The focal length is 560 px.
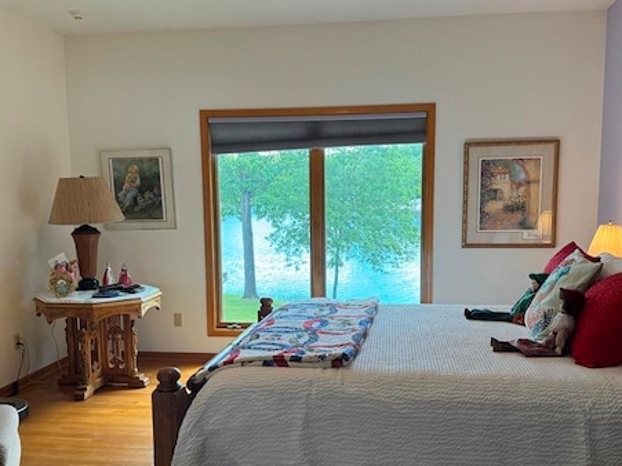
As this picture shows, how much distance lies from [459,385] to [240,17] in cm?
319

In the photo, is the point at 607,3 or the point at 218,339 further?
the point at 218,339

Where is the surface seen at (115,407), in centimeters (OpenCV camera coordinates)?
(-127, 113, 361)

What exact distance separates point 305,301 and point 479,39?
2345mm

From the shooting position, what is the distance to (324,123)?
4.31 meters

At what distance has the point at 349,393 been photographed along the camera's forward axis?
6.05 feet

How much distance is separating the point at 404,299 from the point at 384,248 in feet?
1.42

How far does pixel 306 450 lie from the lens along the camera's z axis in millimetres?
1830

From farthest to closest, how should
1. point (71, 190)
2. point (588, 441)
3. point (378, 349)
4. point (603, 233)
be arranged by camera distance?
point (71, 190), point (603, 233), point (378, 349), point (588, 441)

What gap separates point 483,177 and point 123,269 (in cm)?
274

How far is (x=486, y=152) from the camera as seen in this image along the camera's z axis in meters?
4.09

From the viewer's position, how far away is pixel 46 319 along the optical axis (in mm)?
4000

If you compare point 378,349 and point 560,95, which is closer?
point 378,349

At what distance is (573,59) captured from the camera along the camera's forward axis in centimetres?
398

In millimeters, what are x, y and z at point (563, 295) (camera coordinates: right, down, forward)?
(974, 243, 2139)

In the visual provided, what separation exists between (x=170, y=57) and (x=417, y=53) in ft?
6.14

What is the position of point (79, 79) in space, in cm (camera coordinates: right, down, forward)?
(-183, -121, 455)

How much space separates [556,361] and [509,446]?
1.37 ft

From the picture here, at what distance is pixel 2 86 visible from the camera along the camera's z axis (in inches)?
153

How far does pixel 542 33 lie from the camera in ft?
13.1

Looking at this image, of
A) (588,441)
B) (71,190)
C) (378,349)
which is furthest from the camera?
(71,190)

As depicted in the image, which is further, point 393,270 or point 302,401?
point 393,270

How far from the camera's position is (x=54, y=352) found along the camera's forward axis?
4.42 metres
